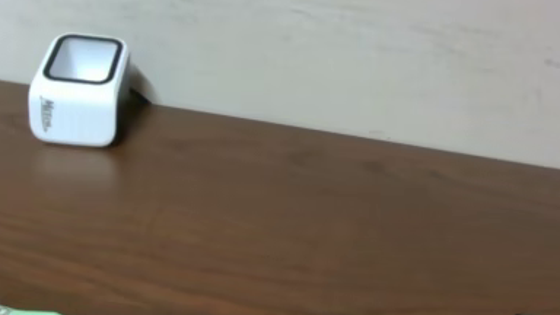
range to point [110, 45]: 0.526 m
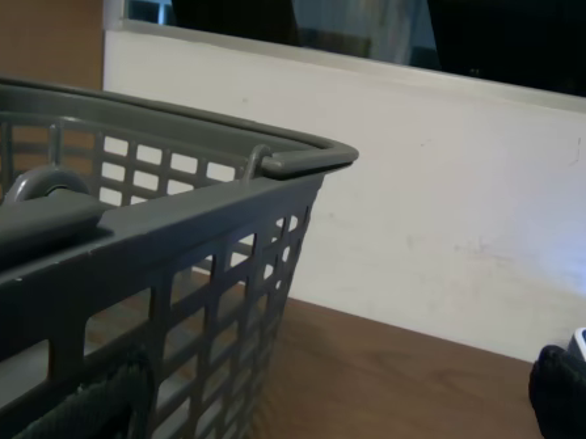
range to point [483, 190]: 0.559 m
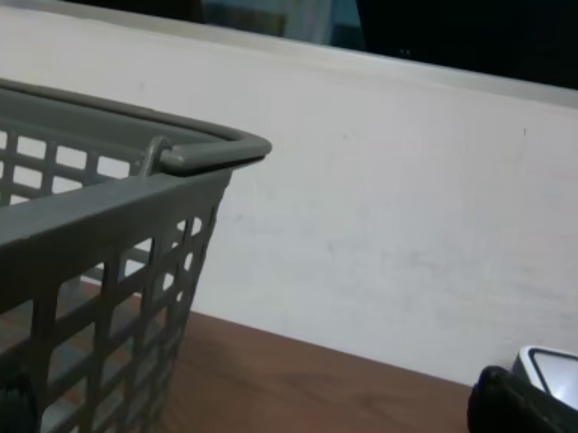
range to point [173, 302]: 0.244 m
